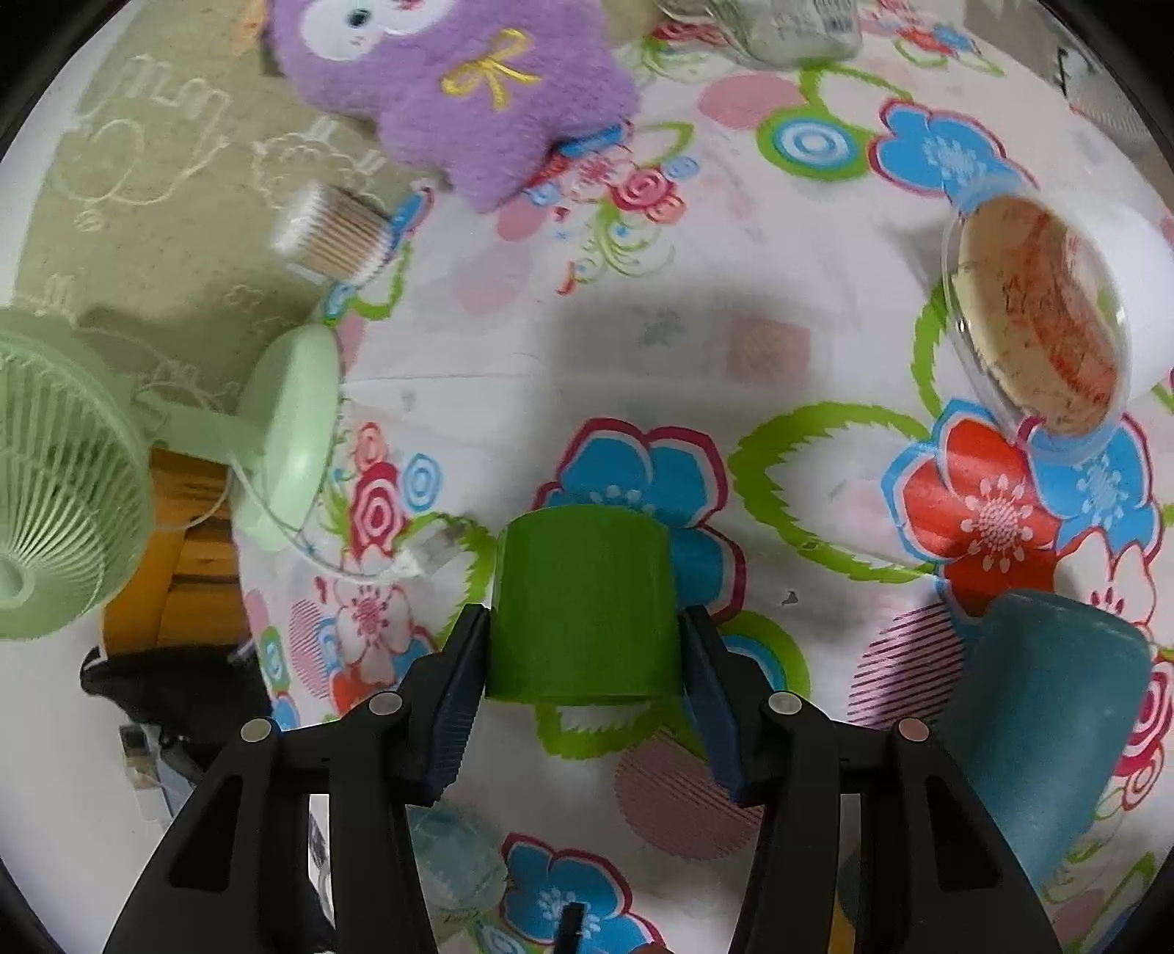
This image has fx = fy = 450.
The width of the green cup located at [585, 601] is 4.5 cm.
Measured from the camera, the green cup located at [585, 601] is 10.0 cm away.
